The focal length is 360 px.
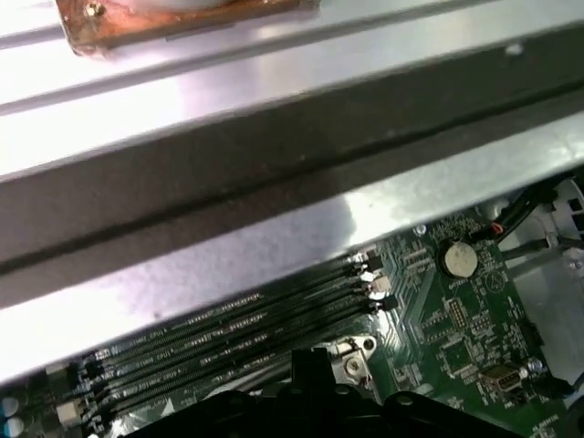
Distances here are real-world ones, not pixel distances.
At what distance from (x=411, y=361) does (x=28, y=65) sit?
10.57 inches

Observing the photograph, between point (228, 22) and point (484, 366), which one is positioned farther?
point (228, 22)

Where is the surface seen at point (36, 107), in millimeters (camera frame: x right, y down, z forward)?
(-143, -65, 201)

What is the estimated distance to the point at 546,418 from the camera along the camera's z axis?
20.0 cm

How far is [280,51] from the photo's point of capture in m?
0.23

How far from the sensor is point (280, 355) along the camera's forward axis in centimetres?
18.0

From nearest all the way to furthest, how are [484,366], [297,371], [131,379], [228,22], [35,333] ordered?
[35,333]
[297,371]
[131,379]
[484,366]
[228,22]

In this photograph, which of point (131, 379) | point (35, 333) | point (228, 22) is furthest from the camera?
point (228, 22)

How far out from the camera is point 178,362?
173 millimetres

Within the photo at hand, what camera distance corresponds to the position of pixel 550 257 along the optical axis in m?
0.23

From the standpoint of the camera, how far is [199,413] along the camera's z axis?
3.66 inches

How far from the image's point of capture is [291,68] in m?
0.23

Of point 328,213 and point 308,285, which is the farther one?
point 308,285

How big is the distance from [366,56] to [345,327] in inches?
6.86

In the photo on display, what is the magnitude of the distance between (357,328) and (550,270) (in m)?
0.14

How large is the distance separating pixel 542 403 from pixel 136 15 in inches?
12.65

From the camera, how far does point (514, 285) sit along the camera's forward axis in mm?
210

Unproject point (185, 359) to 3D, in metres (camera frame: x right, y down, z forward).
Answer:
(-0.050, 0.066, 0.173)

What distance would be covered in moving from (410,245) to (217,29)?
176mm

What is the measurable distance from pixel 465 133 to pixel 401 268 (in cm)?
16.3

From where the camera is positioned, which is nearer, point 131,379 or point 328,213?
point 328,213

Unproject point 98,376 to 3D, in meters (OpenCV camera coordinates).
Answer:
(-0.087, 0.070, 0.162)

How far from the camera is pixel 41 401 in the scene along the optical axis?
161mm
